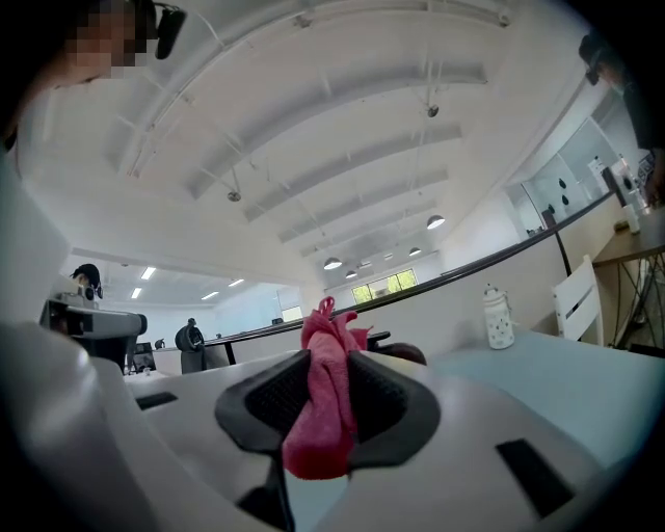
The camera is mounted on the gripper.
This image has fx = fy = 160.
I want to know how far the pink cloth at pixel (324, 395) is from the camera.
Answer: 0.09 m
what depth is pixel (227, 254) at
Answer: 2.99 m
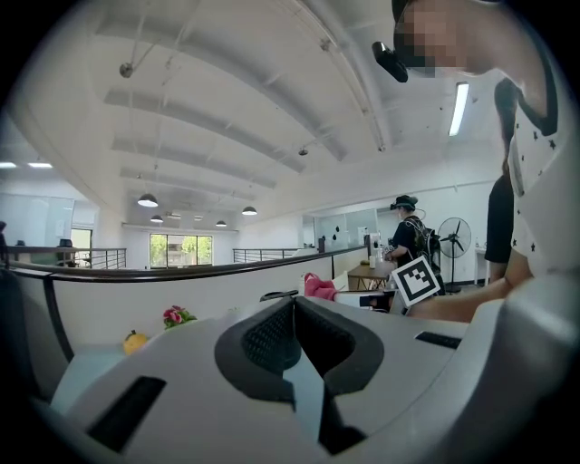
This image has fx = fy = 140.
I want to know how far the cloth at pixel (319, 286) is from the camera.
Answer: 0.29 m
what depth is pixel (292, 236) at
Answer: 4.82 m
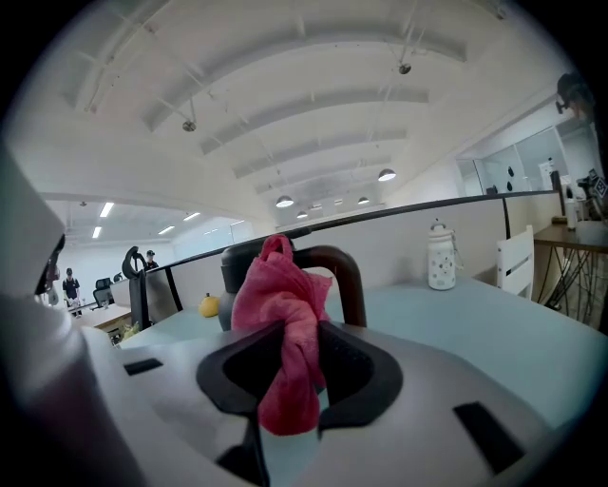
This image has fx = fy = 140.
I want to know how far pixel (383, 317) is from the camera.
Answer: 0.30 m
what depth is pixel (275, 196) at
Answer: 5.47 m
